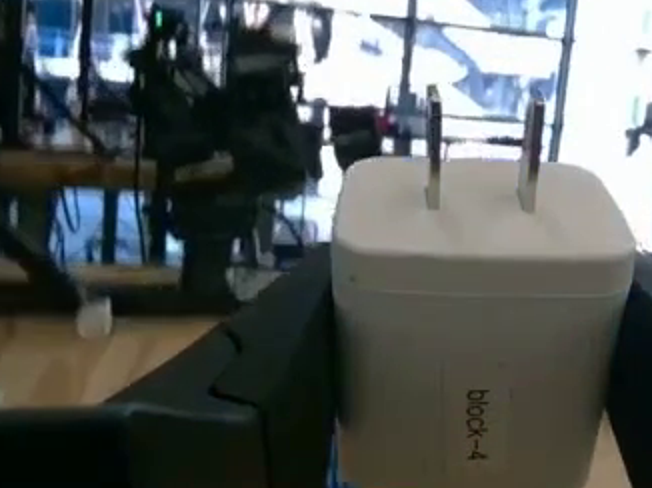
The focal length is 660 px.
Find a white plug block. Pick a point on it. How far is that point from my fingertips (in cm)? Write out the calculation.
Where the fingertips would meet: at (477, 277), depth ≈ 10.9 cm
White plug block: at (483, 283), depth ≈ 8.1 cm
Ahead = object depth - fingertip depth = 8.1 - 10.9 = -2.8 cm
Right of the fingertips ≈ -0.2 cm
Down from the fingertips ≈ -0.4 cm
Straight-line distance = sqrt(ahead^2 + right^2 + down^2) = sqrt((-2.8)^2 + (-0.2)^2 + (-0.4)^2) = 2.8 cm
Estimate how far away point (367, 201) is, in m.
0.09
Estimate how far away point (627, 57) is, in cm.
483.9
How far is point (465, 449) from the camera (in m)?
0.09
